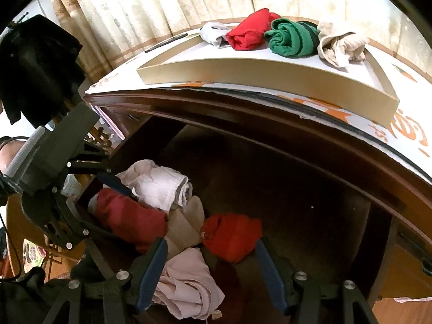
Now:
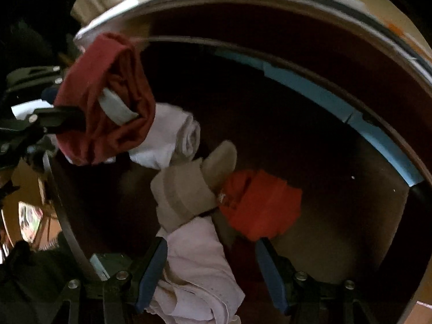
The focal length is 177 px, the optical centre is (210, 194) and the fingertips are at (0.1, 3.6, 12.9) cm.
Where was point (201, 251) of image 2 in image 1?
[192, 269]
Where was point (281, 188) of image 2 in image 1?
[244, 221]
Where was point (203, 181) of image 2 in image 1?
[189, 224]
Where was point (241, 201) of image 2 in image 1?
[216, 234]
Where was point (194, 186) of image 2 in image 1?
[185, 227]
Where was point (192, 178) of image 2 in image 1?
[183, 221]
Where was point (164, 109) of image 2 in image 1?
[167, 171]
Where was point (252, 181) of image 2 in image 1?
[222, 220]
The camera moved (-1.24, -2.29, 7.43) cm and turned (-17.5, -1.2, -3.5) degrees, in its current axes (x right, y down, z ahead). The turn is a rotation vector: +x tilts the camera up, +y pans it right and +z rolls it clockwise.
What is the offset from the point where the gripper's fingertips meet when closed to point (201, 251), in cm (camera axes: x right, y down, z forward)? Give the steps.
In image 1: (192, 269)
Lens distortion: too large to triangulate
Estimated depth ≈ 13.0 cm
Right of the camera ≈ -0.7 cm
Down from the camera ≈ 4.4 cm
Offset = (right, down, depth) - fingertips = (-0.7, 4.4, 13.0) - (0.1, 3.6, 12.9) = (-0.8, 0.8, 0.1) cm
Would closing now pinch that exact spot? yes
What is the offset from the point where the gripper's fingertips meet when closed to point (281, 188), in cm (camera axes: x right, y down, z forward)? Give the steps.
In image 1: (244, 221)
Lens distortion: too large to triangulate
Estimated depth ≈ 12.7 cm
Right of the camera ≈ 5.4 cm
Down from the camera ≈ -0.5 cm
Offset = (right, down, depth) - fingertips = (5.4, -0.5, 12.7) - (0.1, 3.6, 12.9) = (5.3, -4.1, -0.2) cm
Would closing now pinch that exact spot? no
